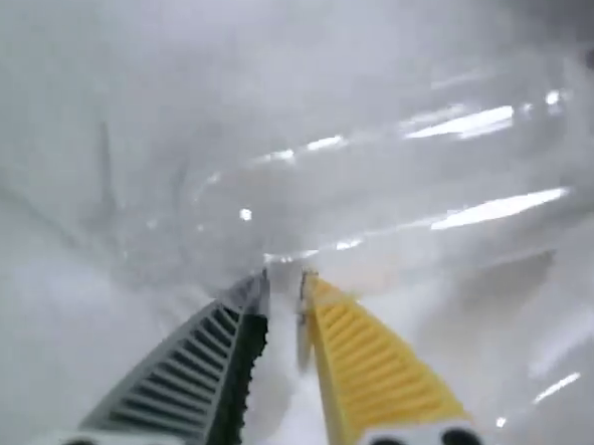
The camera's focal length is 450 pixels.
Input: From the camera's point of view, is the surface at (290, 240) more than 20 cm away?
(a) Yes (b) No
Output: b
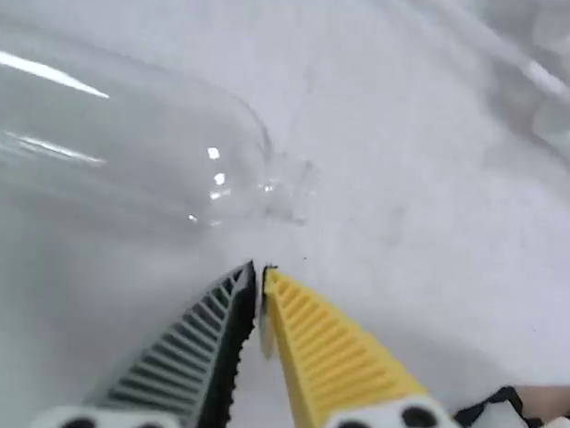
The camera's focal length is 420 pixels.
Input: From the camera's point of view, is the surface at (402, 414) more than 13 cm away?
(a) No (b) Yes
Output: a
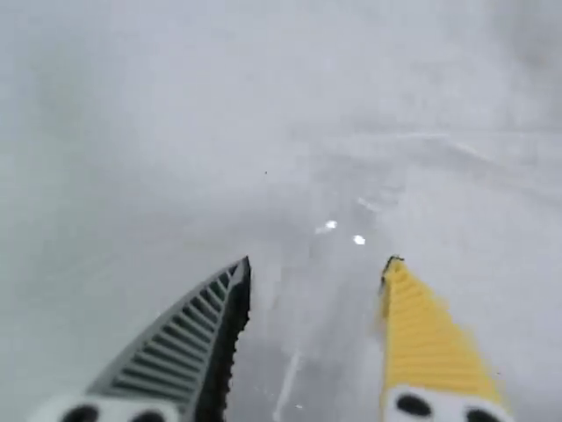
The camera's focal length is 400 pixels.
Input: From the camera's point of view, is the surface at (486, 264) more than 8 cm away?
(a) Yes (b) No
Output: a
